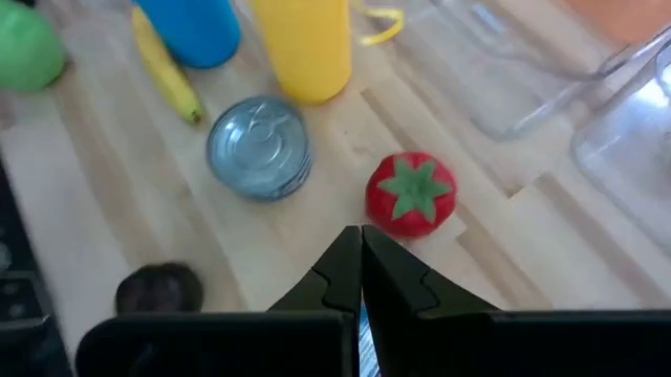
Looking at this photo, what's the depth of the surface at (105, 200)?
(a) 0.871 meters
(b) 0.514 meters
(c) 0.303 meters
c

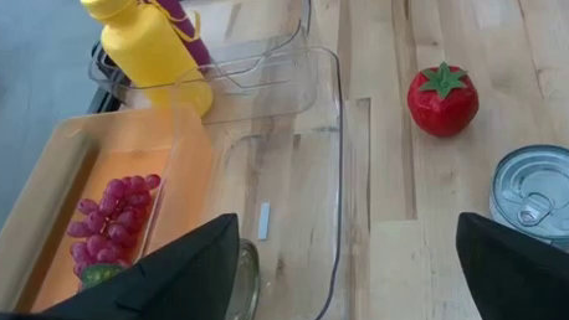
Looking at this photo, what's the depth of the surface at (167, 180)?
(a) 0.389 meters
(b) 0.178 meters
a

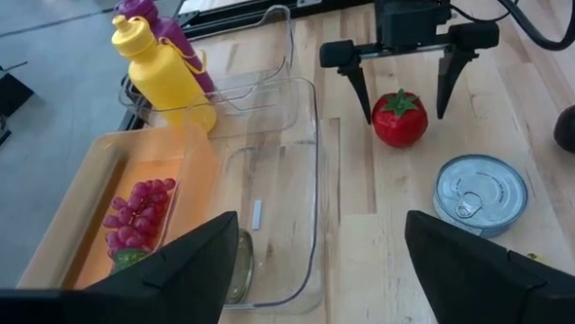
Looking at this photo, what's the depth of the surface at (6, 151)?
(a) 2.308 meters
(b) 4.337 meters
a

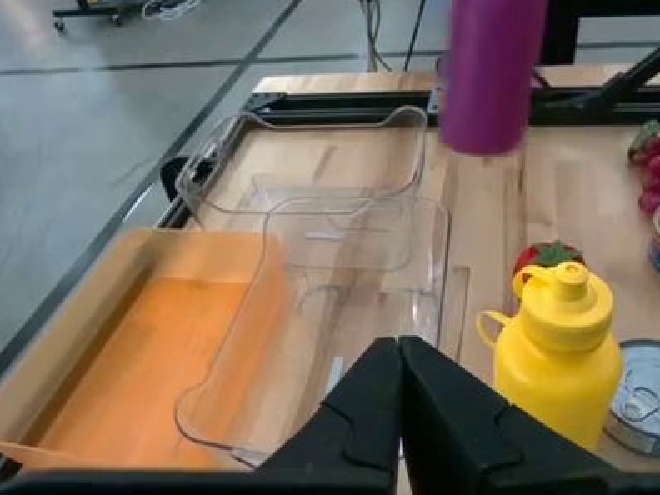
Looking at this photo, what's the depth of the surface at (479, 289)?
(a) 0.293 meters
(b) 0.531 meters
b

